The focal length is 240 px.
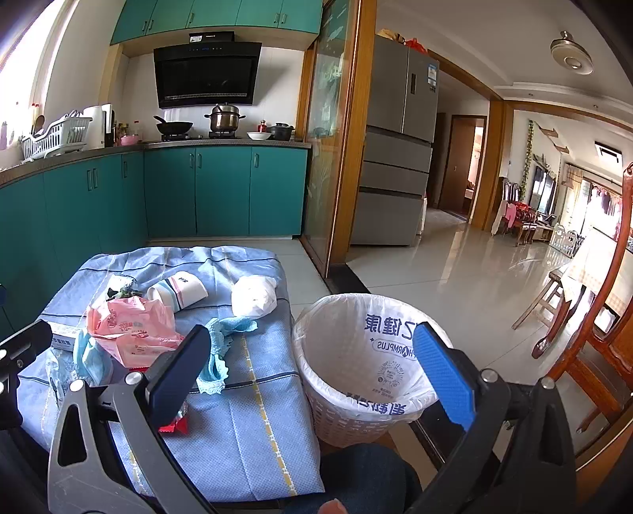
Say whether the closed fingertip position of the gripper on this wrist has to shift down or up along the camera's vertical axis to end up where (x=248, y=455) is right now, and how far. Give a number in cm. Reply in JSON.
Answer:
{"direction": "down", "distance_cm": 16.1}

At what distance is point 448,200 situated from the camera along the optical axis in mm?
4423

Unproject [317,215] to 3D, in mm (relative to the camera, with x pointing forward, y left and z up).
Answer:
(1657, -26, 284)

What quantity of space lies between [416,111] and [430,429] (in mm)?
2105

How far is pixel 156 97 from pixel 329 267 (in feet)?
7.168

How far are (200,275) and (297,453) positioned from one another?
39.4 cm

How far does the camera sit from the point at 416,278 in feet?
5.492

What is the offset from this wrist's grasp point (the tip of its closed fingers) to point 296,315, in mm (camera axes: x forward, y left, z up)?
(1040, 85, -250)

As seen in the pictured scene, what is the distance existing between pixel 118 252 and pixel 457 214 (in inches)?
204.22

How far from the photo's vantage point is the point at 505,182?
3.085m

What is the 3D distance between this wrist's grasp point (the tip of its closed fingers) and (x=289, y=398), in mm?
180

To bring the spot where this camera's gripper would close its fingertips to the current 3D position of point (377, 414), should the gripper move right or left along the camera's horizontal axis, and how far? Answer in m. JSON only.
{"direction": "right", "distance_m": 0.080}

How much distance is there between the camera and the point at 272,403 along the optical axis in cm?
24.2

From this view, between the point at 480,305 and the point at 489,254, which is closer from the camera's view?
the point at 480,305

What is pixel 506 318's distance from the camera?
48.88 inches

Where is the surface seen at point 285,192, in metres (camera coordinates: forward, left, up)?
(1.835, 0.216, 0.498)

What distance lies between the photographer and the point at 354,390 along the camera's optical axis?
1.633ft

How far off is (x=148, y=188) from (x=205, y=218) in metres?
0.532

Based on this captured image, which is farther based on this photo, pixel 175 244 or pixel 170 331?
pixel 175 244

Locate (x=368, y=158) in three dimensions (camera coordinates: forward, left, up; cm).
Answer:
(172.2, -42.3, 75.0)

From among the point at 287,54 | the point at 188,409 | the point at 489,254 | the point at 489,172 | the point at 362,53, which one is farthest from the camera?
the point at 489,172

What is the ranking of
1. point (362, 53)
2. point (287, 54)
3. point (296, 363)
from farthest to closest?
1. point (287, 54)
2. point (362, 53)
3. point (296, 363)

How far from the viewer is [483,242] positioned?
9.127ft

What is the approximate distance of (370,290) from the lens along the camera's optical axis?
1.467m

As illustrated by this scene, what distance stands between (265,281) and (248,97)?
2091mm

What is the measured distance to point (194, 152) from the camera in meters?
1.503

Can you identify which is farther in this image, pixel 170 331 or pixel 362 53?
pixel 362 53
